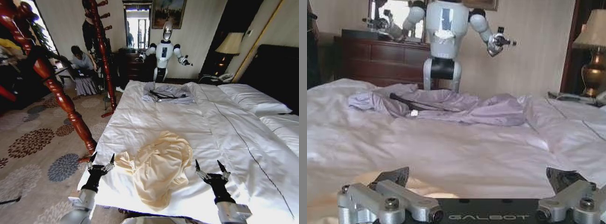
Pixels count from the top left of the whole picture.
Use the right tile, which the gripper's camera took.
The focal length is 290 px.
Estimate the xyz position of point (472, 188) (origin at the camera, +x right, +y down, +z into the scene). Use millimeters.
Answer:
(36, 165, 630)

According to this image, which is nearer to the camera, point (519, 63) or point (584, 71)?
point (584, 71)

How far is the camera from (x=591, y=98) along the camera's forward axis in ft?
7.634

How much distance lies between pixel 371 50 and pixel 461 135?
99.22 inches

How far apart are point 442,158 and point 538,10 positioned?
331.1 centimetres

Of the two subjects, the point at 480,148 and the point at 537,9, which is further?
the point at 537,9

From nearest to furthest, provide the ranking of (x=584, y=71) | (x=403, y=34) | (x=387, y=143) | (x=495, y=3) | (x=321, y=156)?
(x=321, y=156)
(x=387, y=143)
(x=403, y=34)
(x=584, y=71)
(x=495, y=3)

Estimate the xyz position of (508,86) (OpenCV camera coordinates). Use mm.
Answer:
(674, -342, 3798)

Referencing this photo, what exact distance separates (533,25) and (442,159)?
10.719 ft

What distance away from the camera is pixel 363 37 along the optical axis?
3175 mm

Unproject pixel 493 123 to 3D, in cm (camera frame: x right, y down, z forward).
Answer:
(15.0, 4.5, 117.1)

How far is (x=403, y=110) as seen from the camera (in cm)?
123.5

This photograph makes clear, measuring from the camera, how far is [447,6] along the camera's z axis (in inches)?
75.37

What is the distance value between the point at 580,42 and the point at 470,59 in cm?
160.5

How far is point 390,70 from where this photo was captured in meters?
3.261

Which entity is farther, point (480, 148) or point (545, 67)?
point (545, 67)

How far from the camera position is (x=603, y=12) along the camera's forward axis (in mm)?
2293

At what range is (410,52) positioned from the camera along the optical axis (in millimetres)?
3224

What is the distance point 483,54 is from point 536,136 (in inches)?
110.30

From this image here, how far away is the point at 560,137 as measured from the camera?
958 mm

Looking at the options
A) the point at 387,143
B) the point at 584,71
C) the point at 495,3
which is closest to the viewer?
the point at 387,143

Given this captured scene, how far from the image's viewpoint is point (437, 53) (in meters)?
2.047

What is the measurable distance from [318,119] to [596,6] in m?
3.512
